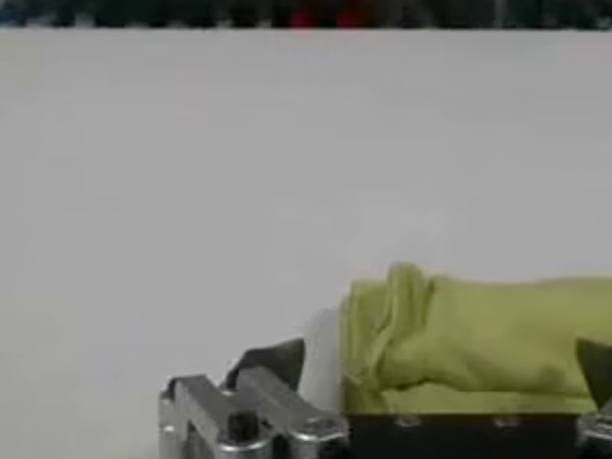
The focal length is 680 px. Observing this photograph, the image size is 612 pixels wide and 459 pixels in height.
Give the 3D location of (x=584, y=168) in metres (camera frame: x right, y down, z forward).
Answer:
(0.164, -0.036, 0.376)

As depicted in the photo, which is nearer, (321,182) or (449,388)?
(449,388)

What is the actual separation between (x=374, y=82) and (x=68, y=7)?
0.924 metres

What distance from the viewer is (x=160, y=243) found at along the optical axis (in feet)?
1.068

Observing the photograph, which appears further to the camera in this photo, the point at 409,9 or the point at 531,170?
the point at 409,9

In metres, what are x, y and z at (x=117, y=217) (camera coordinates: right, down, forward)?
(-0.090, -0.006, 0.343)

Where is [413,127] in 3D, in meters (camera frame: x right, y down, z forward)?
(0.068, -0.064, 0.415)

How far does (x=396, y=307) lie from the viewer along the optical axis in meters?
0.272

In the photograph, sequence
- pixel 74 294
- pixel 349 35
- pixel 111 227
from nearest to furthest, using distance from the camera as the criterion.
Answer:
1. pixel 74 294
2. pixel 111 227
3. pixel 349 35

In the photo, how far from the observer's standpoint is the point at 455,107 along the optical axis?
438 millimetres

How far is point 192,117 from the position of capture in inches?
16.86

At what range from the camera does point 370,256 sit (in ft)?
1.032

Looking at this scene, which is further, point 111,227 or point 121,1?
point 121,1

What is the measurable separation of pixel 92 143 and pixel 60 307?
13.6 centimetres

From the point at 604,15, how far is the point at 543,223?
3.538 feet

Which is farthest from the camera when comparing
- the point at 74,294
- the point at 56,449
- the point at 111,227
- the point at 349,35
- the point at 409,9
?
the point at 409,9

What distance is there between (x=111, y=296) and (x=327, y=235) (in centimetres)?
9.9

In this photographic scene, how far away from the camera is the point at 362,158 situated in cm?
38.6

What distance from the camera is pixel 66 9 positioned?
3.967 feet

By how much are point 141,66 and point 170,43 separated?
1.83 inches

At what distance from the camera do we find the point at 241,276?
0.304 metres

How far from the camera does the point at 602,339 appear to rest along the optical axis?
0.261 m
